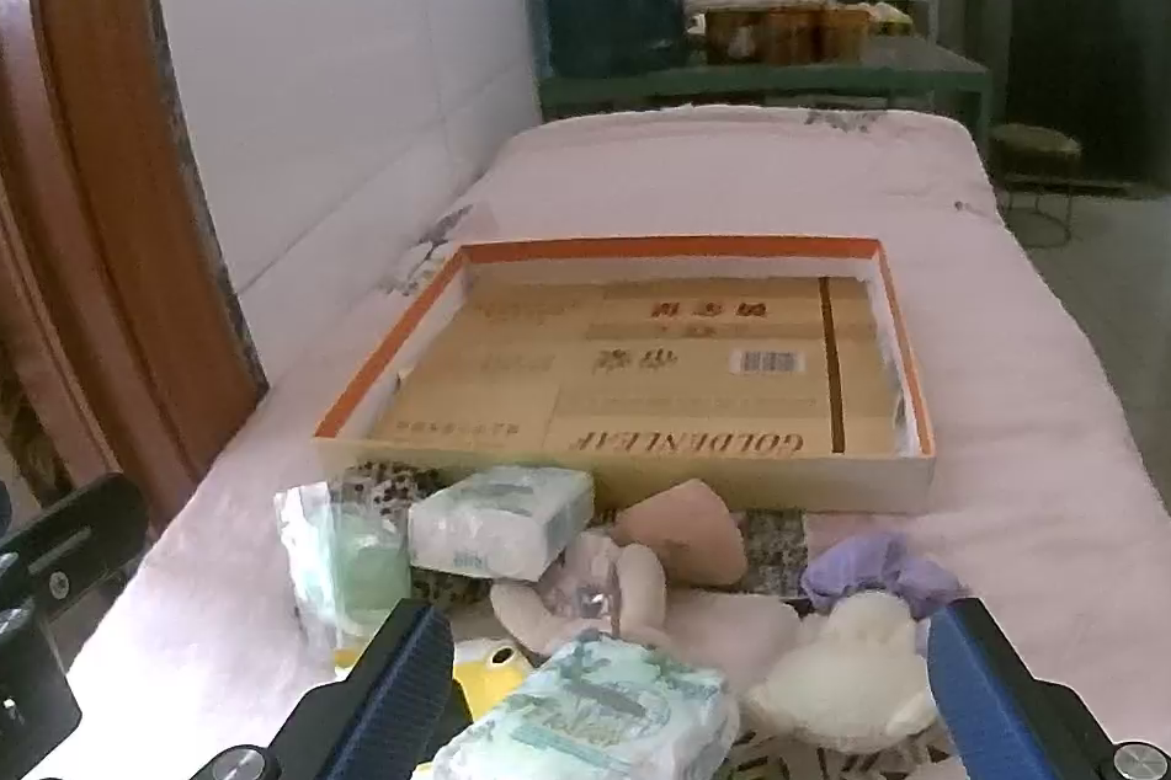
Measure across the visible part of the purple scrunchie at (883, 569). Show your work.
Physical size: about 6.0 cm
Opposite edges: (806, 566), (960, 579)
Apparent size = sqrt((960 - 806)^2 + (579 - 566)^2) = 155 px
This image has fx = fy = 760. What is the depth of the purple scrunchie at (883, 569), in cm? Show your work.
Depth = focal length * physical size / apparent size = 760 * 6.0 / 155 = 29.4 cm
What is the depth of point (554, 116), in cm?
127.4
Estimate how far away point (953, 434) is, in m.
0.378
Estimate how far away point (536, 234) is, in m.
0.626
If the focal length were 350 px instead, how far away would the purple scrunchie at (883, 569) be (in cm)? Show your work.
Depth = focal length * physical size / apparent size = 350 * 6.0 / 155 = 13.5 cm
